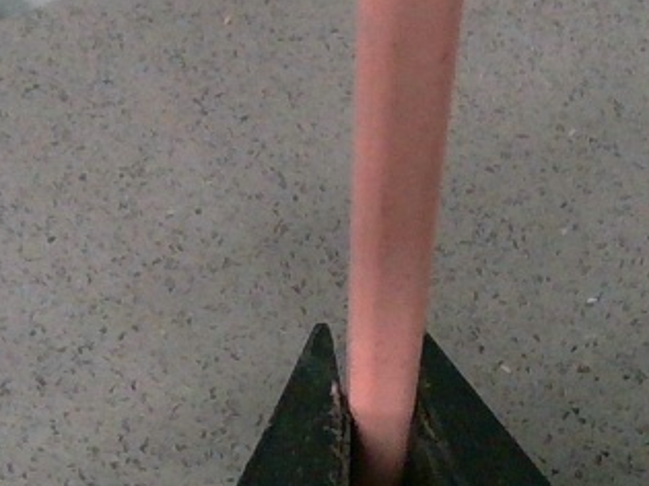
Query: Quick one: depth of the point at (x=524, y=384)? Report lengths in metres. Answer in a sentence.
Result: From the viewpoint of this photo, the point at (x=524, y=384) is 0.264 m away.
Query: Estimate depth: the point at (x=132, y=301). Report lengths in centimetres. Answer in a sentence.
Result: The camera is separated from the point at (x=132, y=301) by 29.1 cm.
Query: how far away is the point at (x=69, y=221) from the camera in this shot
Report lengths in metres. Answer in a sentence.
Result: The point at (x=69, y=221) lies at roughly 0.306 m from the camera.
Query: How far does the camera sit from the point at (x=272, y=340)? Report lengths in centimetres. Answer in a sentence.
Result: Measured from the camera, the point at (x=272, y=340) is 28.0 cm away.
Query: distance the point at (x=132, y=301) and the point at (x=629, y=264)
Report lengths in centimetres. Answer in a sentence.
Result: In the real scene, the point at (x=132, y=301) and the point at (x=629, y=264) are separated by 16.9 cm, point to point.
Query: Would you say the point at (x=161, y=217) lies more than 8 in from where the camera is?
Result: Yes
